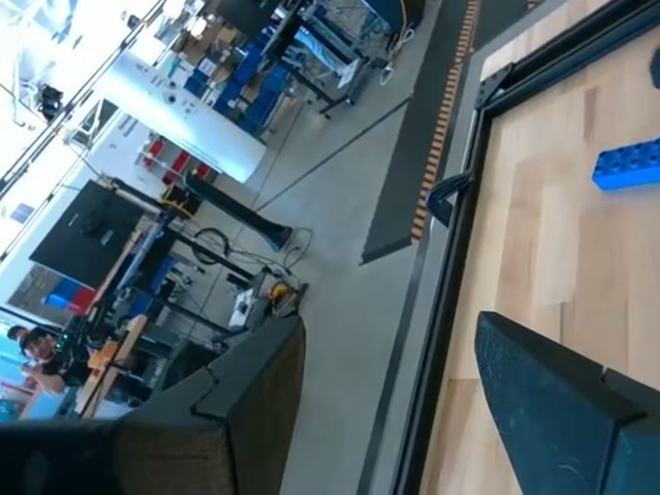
Still short of the loose blue block after the jaws advance 130 mm straight ahead? Reply YES or NO.
Answer: YES
Do I correct left or right to get aligned with the loose blue block?
Answer: right
